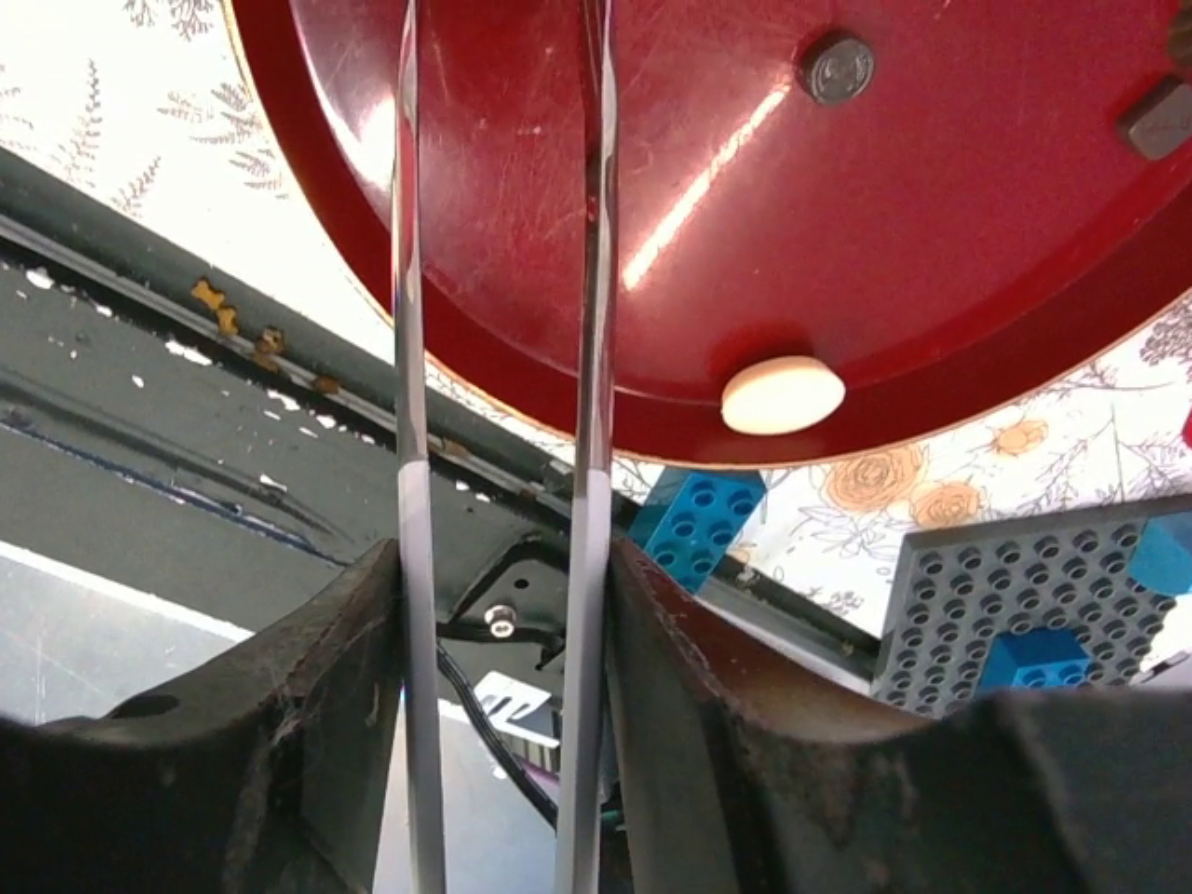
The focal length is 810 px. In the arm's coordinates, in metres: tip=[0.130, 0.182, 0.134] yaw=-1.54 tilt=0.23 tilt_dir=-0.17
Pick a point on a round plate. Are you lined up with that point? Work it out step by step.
Round plate: pixel (921, 228)
Where the gripper would land: (487, 267)
Offset right in the image ~ 0.137 m
Offset up in the image ~ 0.010 m
Image right, in the arm's axes = (cos(yaw), sin(yaw)) = (cos(-1.54), sin(-1.54)) = (0.031, -1.000)
Image up, in the arm's axes = (-sin(yaw), cos(yaw)) = (1.000, 0.031)
Move = offset right * image right + offset up * image up = 0.137 * (0.031, -1.000) + 0.010 * (1.000, 0.031) = (0.014, -0.137) m
Target = tip + move = (0.130, 0.182) + (0.014, -0.137) = (0.144, 0.045) m
Distance to move = sqrt(0.014**2 + (-0.137)**2) = 0.138 m
Lined up (within 0.02 m)? 0.138 >= 0.02, so no
